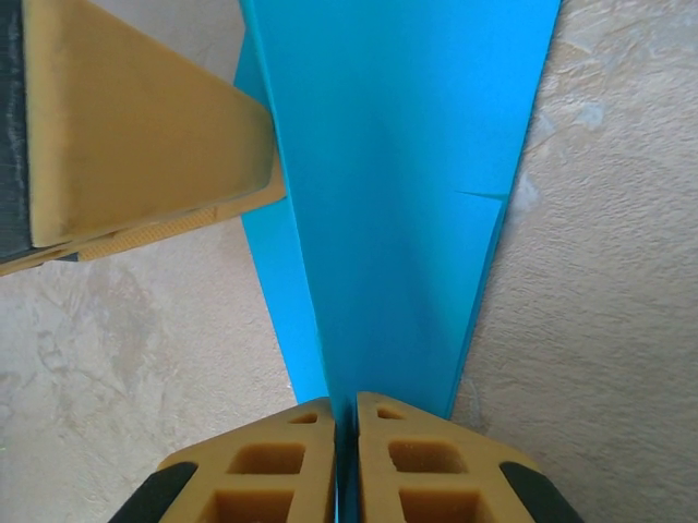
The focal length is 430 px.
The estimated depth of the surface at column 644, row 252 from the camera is 0.067 metres.
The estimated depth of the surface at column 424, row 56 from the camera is 0.091 metres.
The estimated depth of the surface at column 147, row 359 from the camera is 0.164 metres.
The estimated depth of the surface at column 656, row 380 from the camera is 0.065 metres.
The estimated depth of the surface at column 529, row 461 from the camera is 0.065 metres.
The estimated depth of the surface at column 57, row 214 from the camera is 0.057 metres.
